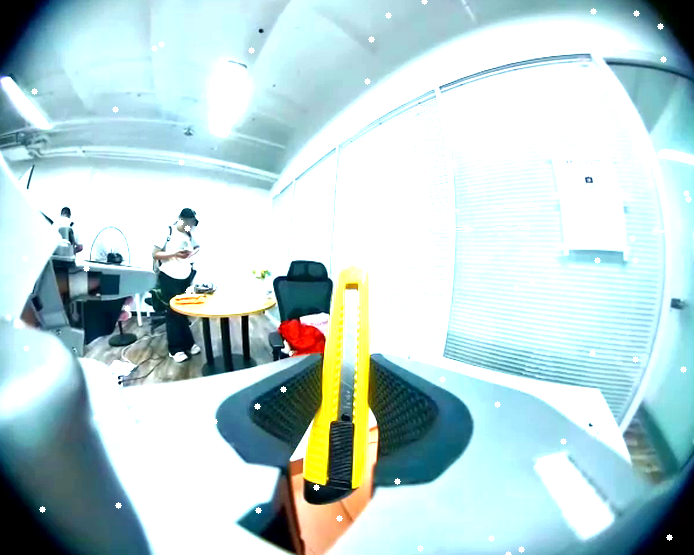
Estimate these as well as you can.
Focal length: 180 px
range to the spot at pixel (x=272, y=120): 7 feet
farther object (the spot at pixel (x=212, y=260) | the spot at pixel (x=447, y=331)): The spot at pixel (x=212, y=260)
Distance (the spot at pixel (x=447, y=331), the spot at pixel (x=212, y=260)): 11 feet
